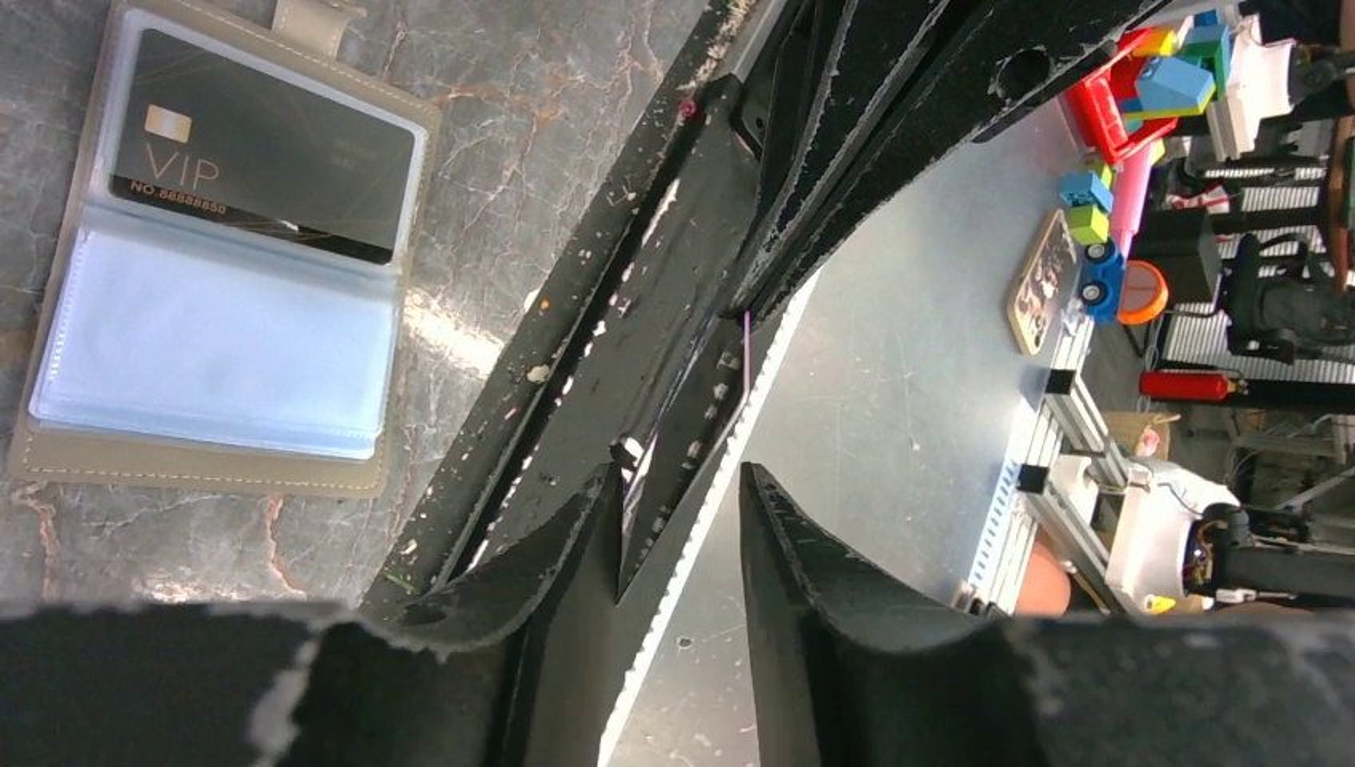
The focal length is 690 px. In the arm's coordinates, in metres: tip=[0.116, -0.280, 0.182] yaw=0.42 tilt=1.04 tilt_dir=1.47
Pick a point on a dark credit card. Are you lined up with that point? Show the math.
Dark credit card: at (251, 155)
Spot straight below the gripper: (404, 418)
Error right in the image ~ -0.055 m
Error up in the image ~ 0.093 m
Image right, in the arm's axes = (cos(yaw), sin(yaw)) = (cos(0.42), sin(0.42)) = (0.913, 0.408)
Image up, in the arm's axes = (-sin(yaw), cos(yaw)) = (-0.408, 0.913)
Move = error right * image right + error up * image up = -0.055 * (0.913, 0.408) + 0.093 * (-0.408, 0.913) = (-0.088, 0.062) m
Target = tip + move = (0.116, -0.280) + (-0.088, 0.062) = (0.028, -0.218) m
Distance to move = sqrt((-0.088)**2 + 0.062**2) = 0.108 m
Lined up (within 0.02 m)? 0.108 >= 0.02, so no
